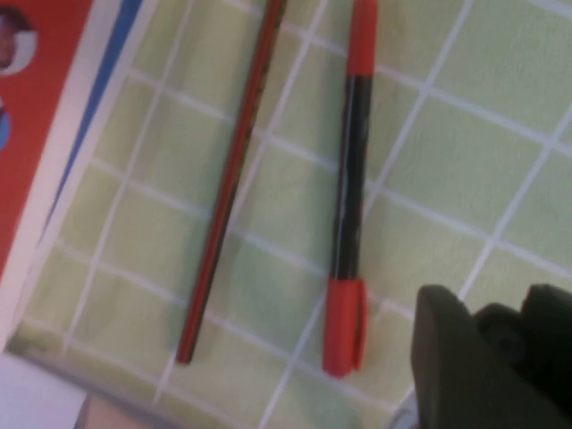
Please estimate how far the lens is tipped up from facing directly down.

~15°

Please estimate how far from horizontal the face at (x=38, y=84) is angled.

~3°

